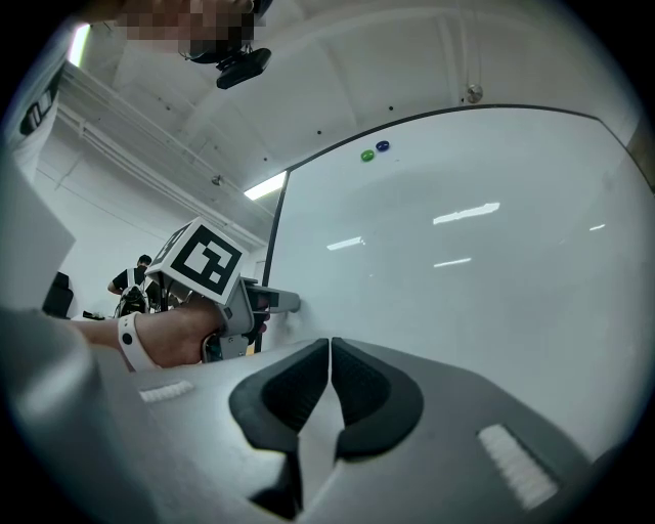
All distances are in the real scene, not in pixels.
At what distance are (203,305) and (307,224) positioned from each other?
9.53 inches

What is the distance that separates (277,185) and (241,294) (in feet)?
7.089

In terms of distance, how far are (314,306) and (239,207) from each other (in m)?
3.401

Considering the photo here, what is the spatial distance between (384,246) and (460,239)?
0.107 meters

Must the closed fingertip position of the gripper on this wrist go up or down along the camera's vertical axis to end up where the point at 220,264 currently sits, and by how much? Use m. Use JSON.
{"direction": "up", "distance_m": 0.049}

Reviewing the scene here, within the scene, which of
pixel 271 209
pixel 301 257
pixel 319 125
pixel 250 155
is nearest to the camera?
pixel 301 257

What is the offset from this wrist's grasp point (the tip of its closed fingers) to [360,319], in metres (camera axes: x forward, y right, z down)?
(0.098, 0.052, 0.029)

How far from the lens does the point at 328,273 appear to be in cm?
25.6

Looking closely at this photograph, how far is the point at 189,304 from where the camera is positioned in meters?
0.124

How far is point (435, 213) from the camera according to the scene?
0.647ft

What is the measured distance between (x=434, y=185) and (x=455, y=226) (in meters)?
0.082

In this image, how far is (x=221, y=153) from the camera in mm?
2164

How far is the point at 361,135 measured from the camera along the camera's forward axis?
34.4 cm

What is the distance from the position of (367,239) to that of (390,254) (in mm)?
44

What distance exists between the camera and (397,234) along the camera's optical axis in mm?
218

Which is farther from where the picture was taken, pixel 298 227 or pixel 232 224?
pixel 232 224

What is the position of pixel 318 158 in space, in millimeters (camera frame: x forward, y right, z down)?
(399, -29, -297)

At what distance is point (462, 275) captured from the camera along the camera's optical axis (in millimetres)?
158

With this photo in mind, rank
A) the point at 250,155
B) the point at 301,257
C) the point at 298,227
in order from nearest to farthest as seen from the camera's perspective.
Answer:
the point at 301,257 → the point at 298,227 → the point at 250,155

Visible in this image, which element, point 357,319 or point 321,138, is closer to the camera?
point 357,319

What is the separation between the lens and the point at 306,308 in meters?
0.254

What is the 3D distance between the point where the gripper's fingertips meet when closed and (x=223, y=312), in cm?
9.0

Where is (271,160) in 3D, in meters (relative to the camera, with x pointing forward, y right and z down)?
(2.454, -1.046, -1.852)

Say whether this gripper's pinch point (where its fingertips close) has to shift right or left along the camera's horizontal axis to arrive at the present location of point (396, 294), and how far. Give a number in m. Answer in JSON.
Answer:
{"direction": "right", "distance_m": 0.097}

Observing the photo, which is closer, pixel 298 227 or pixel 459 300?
pixel 459 300

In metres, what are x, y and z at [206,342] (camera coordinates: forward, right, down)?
(0.130, -0.133, 0.088)

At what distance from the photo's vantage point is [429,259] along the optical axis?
0.606 feet
